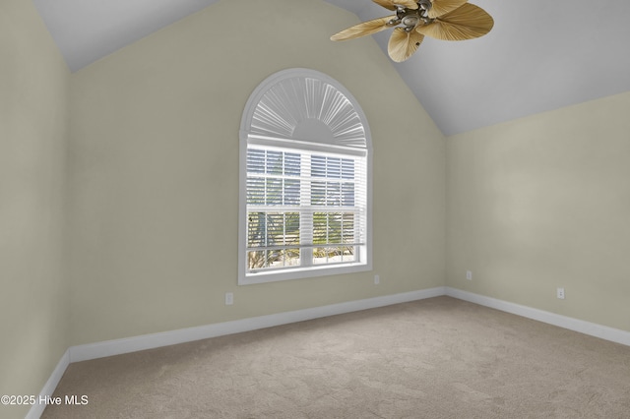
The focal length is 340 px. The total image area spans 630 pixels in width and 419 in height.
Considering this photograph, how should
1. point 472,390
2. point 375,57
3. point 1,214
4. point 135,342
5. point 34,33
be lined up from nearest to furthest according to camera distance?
point 1,214 → point 34,33 → point 472,390 → point 135,342 → point 375,57

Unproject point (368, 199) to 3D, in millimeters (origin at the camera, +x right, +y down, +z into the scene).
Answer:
(667, -128, 4219)

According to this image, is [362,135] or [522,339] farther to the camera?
[362,135]

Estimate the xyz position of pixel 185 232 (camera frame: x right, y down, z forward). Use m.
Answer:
(-1.20, 0.21, 3.15)

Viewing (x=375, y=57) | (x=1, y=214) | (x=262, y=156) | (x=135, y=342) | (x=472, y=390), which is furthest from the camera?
(x=375, y=57)

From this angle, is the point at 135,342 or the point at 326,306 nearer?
the point at 135,342

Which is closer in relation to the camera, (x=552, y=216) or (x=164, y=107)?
(x=164, y=107)

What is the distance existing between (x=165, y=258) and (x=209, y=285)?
0.48 meters

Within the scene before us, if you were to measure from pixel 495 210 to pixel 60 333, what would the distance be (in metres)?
4.63

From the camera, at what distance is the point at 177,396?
223 centimetres

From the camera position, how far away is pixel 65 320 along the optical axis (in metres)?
2.64

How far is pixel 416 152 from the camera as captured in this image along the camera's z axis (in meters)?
4.66

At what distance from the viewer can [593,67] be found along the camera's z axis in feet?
10.2

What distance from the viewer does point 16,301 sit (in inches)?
66.9

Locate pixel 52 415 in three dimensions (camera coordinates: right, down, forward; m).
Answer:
(-1.57, 1.24, 2.04)

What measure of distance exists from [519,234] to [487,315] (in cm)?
102

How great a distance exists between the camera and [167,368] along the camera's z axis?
8.61ft

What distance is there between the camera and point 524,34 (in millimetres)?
3225

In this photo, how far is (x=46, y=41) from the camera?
2102 millimetres

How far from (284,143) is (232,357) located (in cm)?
216

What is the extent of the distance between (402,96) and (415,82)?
246mm

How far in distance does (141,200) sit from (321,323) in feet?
7.14

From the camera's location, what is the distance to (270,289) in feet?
11.7
